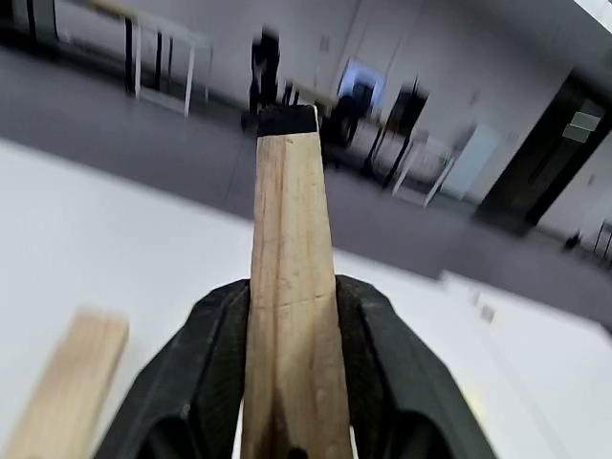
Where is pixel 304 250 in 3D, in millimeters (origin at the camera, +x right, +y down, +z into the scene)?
(0, 1, 93)

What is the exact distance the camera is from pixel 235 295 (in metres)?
0.083

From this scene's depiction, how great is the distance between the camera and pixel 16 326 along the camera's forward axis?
0.666ft

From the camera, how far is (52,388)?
0.162 meters

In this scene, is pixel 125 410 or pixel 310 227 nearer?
pixel 125 410

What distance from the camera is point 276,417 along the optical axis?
7.1cm

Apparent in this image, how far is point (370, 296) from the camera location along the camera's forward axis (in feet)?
0.259

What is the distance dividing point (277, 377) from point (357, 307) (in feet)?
0.089

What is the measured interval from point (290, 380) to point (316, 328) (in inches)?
0.58

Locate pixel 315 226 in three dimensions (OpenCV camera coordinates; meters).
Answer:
(0.004, -0.007, 0.098)

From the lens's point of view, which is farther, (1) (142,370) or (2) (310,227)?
(2) (310,227)

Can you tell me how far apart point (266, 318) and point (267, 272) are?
0.015m

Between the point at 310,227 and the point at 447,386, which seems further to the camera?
the point at 310,227

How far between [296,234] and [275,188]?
23mm

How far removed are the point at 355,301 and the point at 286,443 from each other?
0.038 m

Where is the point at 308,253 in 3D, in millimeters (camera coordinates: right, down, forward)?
(1, 2, 93)

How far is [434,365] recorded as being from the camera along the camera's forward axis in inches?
2.38

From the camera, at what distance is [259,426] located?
0.236 ft

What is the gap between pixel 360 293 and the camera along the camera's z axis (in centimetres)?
8.1

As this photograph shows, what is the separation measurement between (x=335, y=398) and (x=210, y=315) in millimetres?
38

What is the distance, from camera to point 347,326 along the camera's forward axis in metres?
0.079
